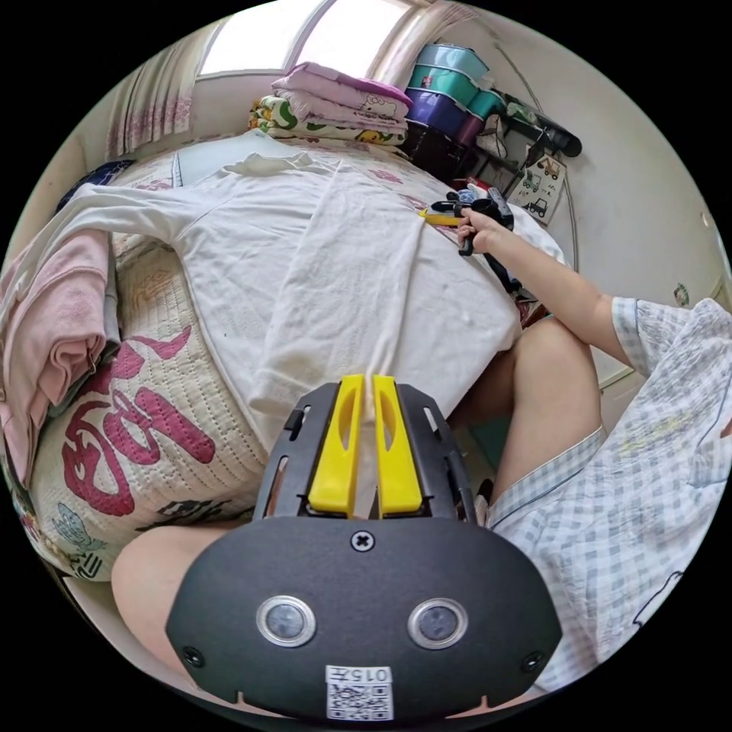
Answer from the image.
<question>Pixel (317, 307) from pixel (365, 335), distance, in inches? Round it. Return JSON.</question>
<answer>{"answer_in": 3}</answer>
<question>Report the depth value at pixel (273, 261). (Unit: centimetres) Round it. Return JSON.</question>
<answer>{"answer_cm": 28}</answer>
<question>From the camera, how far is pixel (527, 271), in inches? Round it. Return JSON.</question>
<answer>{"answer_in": 13}</answer>
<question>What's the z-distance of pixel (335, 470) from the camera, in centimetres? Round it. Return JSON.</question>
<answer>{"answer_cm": 7}</answer>
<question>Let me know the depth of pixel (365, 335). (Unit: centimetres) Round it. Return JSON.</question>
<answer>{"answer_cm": 27}</answer>
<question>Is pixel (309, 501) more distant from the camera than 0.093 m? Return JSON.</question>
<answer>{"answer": false}</answer>
